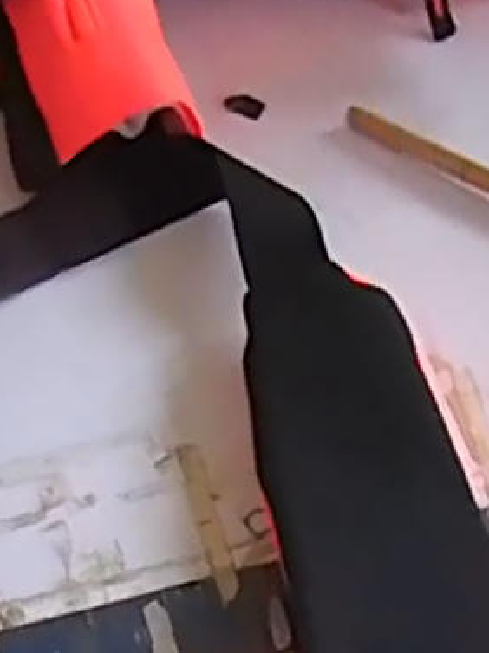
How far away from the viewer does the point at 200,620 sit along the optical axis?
447mm

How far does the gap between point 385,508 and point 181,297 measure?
0.15 metres

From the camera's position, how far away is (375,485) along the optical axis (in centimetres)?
44.0

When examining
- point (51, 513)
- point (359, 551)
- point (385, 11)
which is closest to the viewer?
point (359, 551)

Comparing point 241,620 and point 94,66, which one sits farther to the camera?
point 94,66

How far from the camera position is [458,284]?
1.705ft

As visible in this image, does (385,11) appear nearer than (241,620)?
No

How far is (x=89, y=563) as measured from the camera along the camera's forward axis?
1.501 ft

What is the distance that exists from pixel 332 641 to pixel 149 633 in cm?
8.1

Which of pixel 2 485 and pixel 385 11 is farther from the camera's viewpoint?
pixel 385 11

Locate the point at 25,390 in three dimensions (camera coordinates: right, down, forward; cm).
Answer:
(-9.7, 2.9, 49.6)

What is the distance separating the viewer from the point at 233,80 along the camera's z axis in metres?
0.58

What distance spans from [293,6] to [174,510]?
0.900ft

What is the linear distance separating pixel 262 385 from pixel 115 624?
0.12m

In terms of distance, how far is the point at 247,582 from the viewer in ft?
1.49

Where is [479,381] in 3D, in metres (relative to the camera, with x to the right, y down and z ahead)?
(0.105, 0.025, 0.500)

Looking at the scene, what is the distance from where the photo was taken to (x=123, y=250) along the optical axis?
53.2 centimetres

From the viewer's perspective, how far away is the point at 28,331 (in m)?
0.51

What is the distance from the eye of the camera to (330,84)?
0.59m

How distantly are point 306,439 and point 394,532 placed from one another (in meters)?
0.05

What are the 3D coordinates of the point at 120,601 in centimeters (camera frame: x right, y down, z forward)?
(-5.1, 11.2, 44.9)

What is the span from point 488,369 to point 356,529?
116 millimetres

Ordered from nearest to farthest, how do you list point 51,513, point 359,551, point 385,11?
point 359,551
point 51,513
point 385,11
